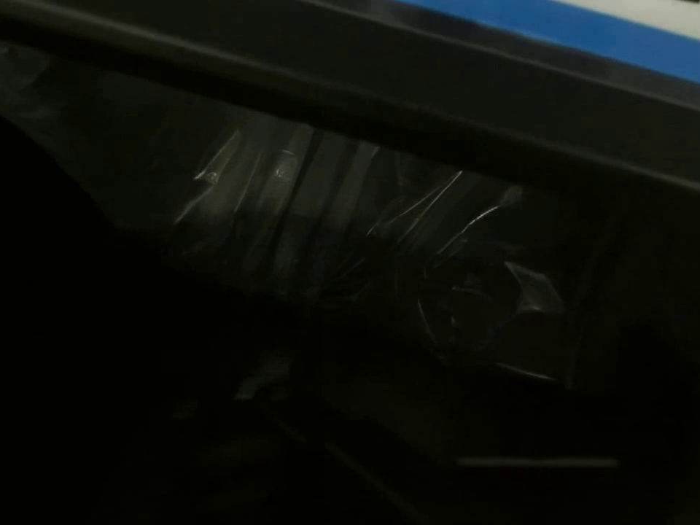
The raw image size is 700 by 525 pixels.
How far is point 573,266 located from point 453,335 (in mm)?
126

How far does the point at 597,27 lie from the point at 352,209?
38.2 centimetres

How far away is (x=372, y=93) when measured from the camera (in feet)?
0.371

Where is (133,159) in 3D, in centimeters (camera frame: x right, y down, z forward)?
(-11.8, -5.6, 29.8)

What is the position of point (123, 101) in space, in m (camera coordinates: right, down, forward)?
(-0.107, -0.076, 0.259)

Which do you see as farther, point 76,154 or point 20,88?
point 76,154

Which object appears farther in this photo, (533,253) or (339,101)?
(533,253)

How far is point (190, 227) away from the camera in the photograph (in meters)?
0.408

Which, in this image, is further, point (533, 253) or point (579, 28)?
point (533, 253)

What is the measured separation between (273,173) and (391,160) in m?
0.112

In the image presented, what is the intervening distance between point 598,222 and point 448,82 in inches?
16.32

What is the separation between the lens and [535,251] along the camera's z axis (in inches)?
19.20

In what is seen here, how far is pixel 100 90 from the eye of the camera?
9.50 inches

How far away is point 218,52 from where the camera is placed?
115 millimetres

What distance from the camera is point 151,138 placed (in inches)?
11.79

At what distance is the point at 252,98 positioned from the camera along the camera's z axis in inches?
4.88

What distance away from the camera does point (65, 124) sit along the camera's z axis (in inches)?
9.49

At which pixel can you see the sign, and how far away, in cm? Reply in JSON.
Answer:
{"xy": [634, 55], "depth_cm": 11.5}
